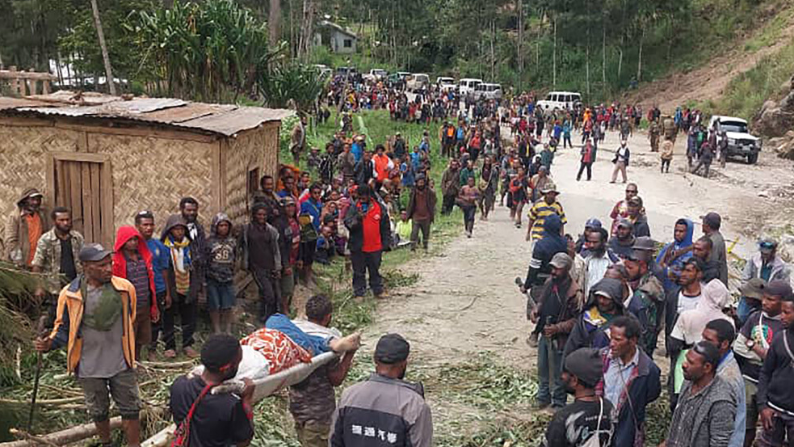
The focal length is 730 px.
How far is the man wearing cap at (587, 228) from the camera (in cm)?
729.7
